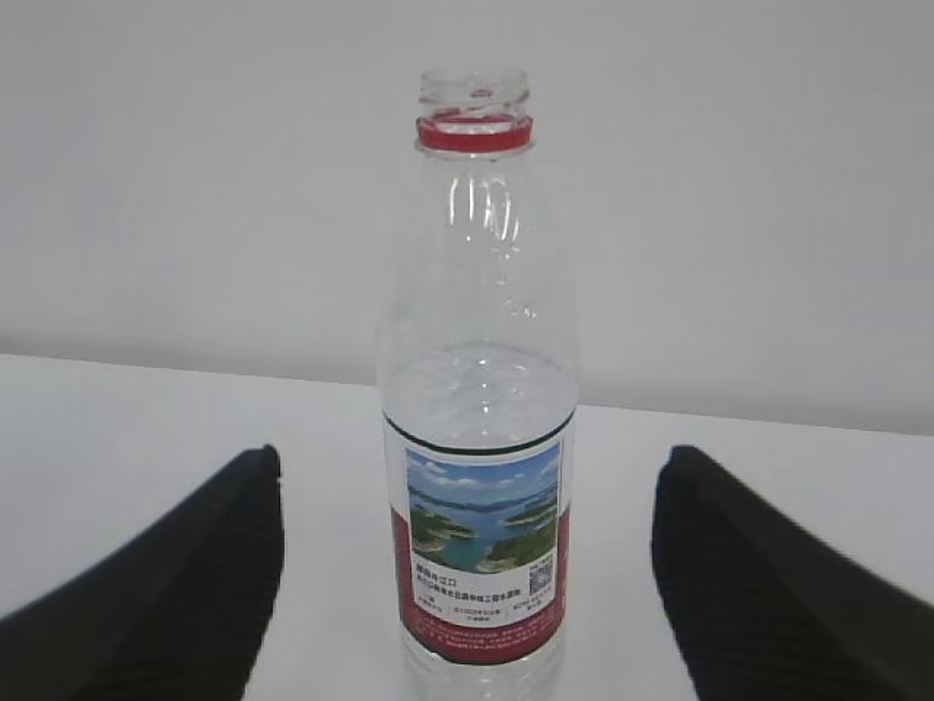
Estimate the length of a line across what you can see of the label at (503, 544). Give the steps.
Physical size ≈ 5.7 cm
Edge pixels: (396, 544), (567, 545)
Size in the image = √((567 - 396)² + (545 - 544)²) = 171 px
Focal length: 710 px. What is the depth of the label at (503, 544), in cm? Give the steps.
Distance from the camera = focal length · physical size / size in the image = 710 · 5.7 / 171 = 23.7 cm
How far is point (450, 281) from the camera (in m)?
0.196
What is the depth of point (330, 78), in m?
0.405
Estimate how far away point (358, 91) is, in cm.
40.6
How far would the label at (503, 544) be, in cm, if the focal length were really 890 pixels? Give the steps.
Distance from the camera = focal length · physical size / size in the image = 890 · 5.7 / 171 = 29.7 cm
